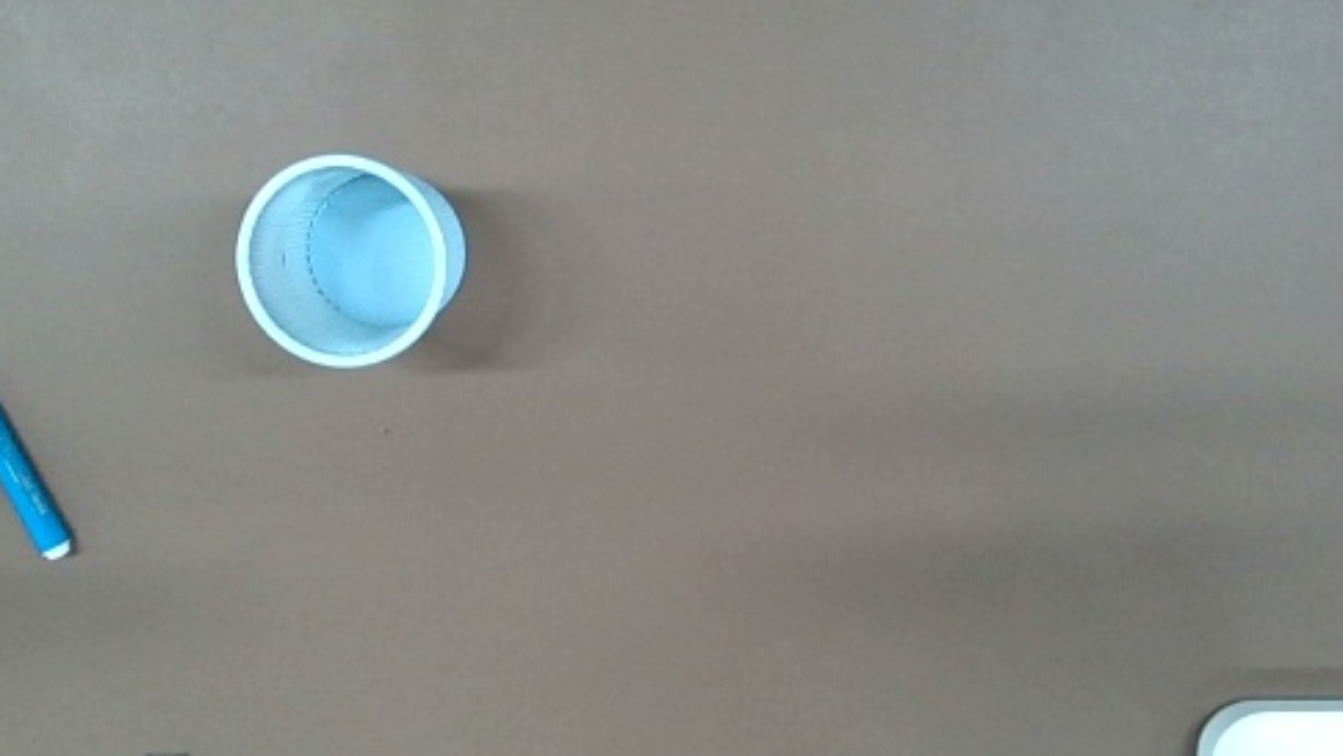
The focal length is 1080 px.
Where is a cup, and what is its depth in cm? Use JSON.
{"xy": [350, 245], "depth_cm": 54.5}
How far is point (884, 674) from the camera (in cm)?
59.4
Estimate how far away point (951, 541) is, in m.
0.58
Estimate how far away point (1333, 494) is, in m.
0.57
